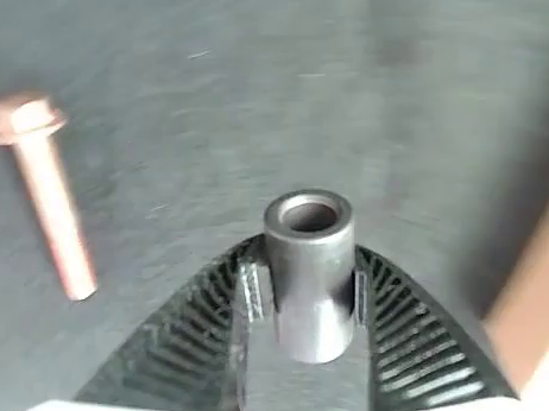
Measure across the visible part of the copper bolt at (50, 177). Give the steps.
Actual span ≈ 6.7 cm
Edges: (11, 96), (94, 267)
Span in the image = √((94 - 11)² + (267 - 96)²) = 190 px
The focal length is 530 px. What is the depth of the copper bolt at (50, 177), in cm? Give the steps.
Distance = focal length · actual span / span in the image = 530 · 6.7 / 190 = 18.7 cm
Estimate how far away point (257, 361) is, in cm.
22.6
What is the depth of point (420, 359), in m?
0.09
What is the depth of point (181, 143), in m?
0.18
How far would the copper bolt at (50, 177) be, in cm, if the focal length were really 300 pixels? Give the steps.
Distance = focal length · actual span / span in the image = 300 · 6.7 / 190 = 10.6 cm
